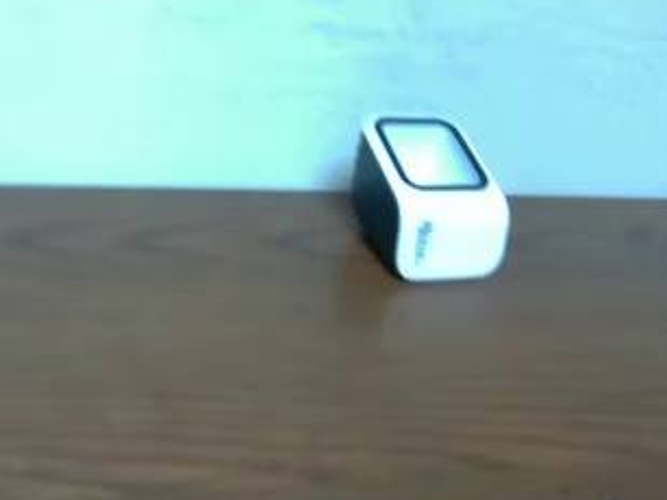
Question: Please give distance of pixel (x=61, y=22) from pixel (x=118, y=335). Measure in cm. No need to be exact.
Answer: About 25 cm.

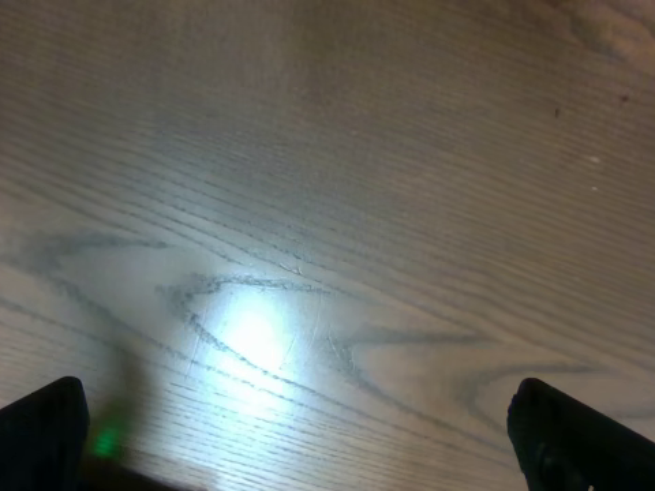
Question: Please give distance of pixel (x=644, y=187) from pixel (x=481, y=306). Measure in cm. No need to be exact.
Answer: About 12 cm.

